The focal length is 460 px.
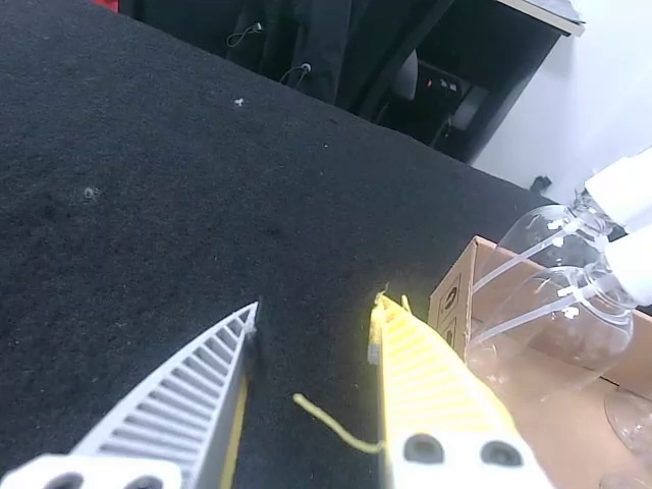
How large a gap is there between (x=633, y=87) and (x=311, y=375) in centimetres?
134.6

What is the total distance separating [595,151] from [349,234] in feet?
4.206

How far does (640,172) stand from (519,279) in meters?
0.059

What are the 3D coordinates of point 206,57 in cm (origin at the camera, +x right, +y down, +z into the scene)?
(-8.6, -14.4, 37.3)

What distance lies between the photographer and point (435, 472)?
7.4 centimetres

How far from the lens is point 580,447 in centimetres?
23.4

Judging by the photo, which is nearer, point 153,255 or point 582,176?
point 153,255

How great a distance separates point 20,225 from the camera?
0.217 meters

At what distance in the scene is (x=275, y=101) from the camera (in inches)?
14.28

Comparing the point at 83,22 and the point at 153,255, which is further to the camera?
the point at 83,22

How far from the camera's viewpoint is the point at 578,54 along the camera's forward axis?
119.7 centimetres

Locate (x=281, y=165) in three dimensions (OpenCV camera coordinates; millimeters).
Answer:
(-22, -49, 311)

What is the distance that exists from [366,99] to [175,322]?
51.3 cm

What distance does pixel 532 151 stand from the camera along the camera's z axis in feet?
4.491

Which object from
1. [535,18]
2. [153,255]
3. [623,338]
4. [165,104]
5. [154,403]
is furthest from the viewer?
[535,18]

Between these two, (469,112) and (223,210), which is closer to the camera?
(223,210)

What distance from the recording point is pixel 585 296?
0.161m

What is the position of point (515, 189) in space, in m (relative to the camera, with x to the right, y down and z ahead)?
(0.171, -0.041, 0.396)

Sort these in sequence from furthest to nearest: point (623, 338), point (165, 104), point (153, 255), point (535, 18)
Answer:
point (535, 18), point (165, 104), point (153, 255), point (623, 338)

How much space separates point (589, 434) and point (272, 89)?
31.3 cm

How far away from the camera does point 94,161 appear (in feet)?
0.848

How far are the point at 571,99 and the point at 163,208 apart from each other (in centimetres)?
130.8

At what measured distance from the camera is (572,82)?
4.026 ft
